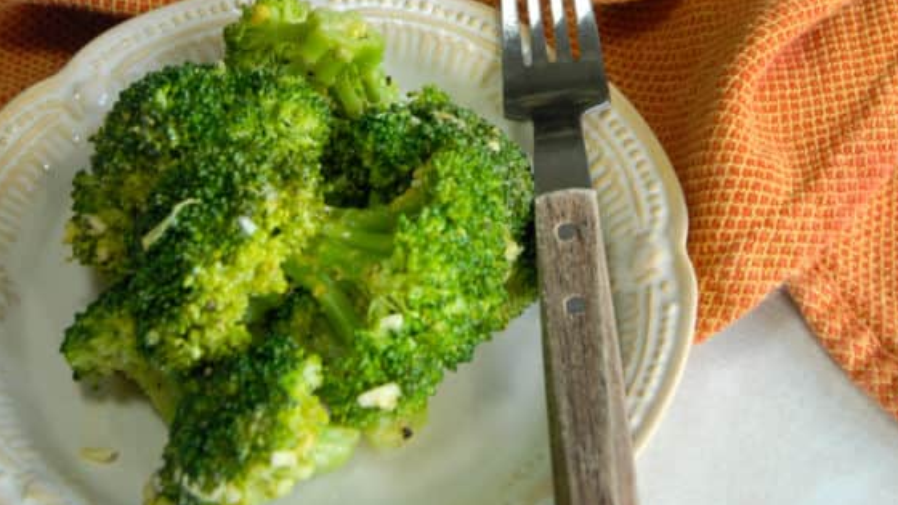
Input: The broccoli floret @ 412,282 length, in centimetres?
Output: Probably 7.6cm.
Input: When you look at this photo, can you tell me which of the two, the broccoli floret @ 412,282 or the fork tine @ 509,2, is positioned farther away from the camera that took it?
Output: The fork tine, by depth.
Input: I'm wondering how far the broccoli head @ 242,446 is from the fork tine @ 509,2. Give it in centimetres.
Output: Around 16.6cm.
